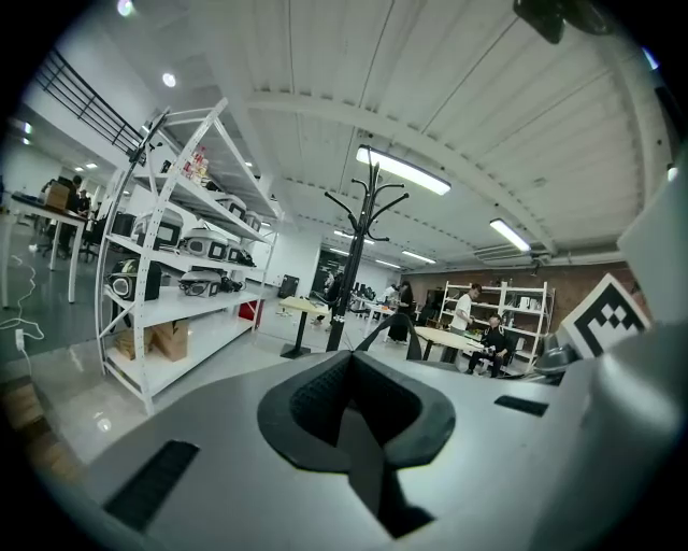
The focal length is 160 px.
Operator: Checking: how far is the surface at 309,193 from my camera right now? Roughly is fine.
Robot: That's 333 centimetres.
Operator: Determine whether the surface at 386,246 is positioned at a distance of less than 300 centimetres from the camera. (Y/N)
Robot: N
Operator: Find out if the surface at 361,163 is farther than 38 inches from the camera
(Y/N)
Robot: Y
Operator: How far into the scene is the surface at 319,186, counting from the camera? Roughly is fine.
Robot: About 301 centimetres.
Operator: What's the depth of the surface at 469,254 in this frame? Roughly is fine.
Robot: Close to 373 centimetres.
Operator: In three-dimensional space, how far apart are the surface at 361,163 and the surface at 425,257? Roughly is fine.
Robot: My estimate is 356 centimetres.
